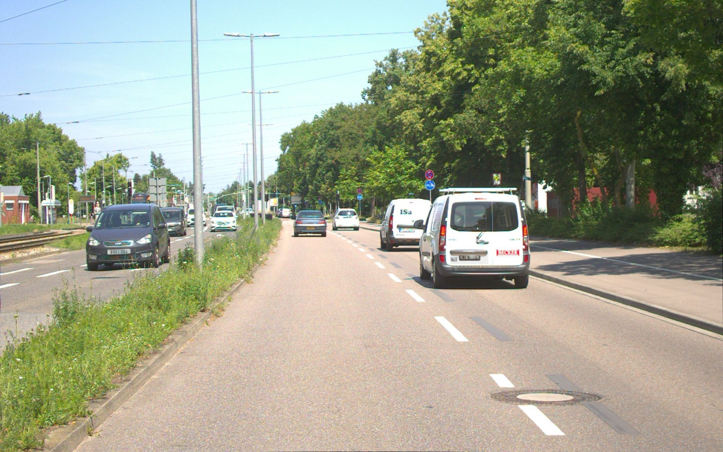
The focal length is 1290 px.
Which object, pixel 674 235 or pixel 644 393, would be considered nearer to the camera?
pixel 644 393

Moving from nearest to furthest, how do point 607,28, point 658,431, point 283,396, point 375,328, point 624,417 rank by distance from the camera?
point 658,431
point 624,417
point 283,396
point 375,328
point 607,28

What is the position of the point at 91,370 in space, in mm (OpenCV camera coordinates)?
(-2150, 1184, 10354)

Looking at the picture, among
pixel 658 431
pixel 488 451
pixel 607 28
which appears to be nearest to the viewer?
pixel 488 451

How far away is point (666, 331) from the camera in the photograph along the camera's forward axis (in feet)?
51.3

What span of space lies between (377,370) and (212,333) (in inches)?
157

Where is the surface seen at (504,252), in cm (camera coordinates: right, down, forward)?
(257, 54, 2281)

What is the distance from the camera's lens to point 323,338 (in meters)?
14.8

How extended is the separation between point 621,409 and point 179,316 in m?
6.77

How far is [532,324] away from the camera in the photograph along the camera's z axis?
16.6 metres

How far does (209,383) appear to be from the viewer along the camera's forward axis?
1129 cm

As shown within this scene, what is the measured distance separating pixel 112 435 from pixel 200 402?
1603 mm

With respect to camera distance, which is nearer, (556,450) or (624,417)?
(556,450)

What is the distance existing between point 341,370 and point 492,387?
61.3 inches

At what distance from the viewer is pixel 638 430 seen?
28.4ft

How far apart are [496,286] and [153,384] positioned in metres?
14.7

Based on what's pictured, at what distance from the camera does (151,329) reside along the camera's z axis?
45.1ft

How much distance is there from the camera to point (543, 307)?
1944 cm

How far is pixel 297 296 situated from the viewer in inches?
864

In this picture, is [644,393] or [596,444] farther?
[644,393]

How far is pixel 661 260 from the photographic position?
31344mm

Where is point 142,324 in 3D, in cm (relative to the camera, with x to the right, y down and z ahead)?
(-234, 111, 1393)

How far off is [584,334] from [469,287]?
942 cm
